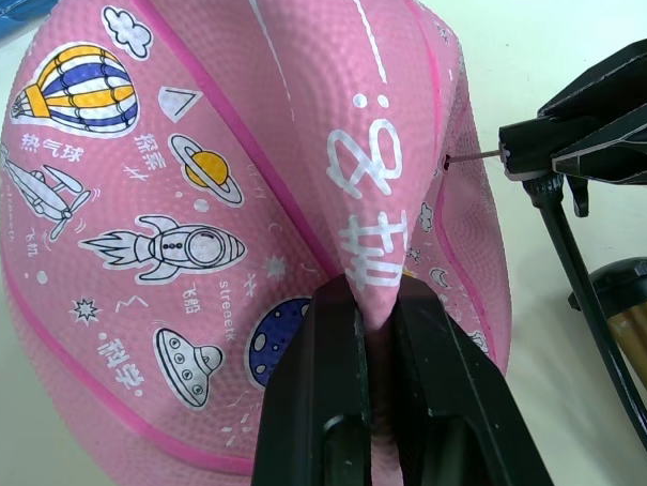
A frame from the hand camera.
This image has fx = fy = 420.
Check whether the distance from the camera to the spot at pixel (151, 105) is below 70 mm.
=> no
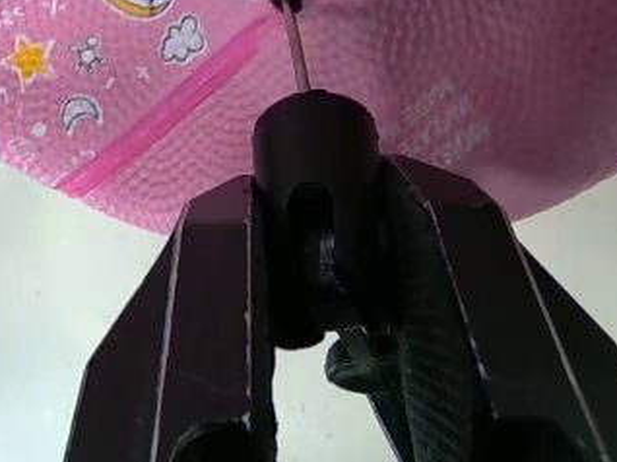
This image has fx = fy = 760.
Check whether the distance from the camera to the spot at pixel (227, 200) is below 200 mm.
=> yes
